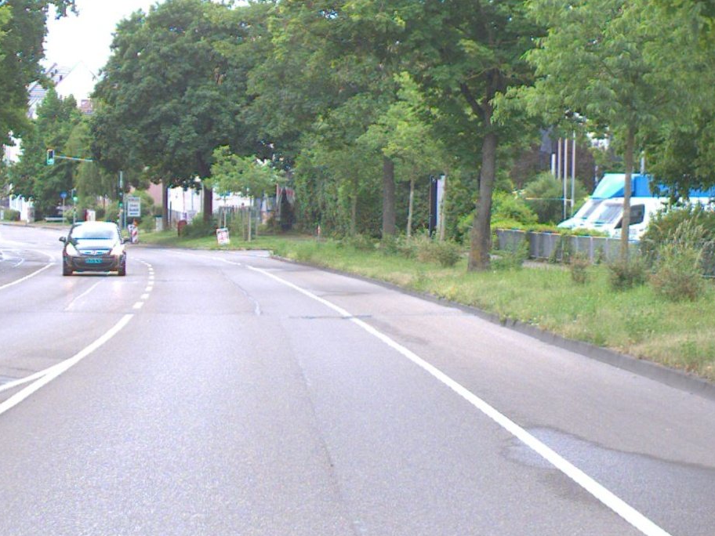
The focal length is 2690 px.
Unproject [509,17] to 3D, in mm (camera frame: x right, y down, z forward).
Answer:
(3178, -5180, 55946)

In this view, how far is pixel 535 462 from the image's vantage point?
1713cm

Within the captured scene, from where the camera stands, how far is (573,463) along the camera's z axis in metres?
16.8

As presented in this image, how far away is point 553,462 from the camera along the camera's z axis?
1688cm

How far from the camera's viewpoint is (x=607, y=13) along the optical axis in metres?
39.9

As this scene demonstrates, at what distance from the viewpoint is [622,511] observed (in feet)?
46.5

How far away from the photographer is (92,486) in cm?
1526

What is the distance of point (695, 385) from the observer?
959 inches

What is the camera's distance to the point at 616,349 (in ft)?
96.3

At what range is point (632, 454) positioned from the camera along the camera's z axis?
17547 millimetres
